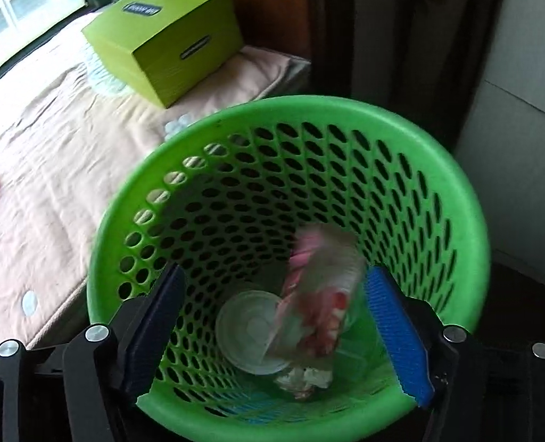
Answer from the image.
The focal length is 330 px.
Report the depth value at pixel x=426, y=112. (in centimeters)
Estimated at 67.0 centimeters.

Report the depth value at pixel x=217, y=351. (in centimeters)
Estimated at 33.4 centimeters.

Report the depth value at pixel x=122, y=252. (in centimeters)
Estimated at 23.4 centimeters.

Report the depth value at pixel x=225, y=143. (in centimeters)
Estimated at 29.5 centimeters.

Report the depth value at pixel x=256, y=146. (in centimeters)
Estimated at 30.5 centimeters.

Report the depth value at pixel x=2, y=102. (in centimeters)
Estimated at 47.3 centimeters.

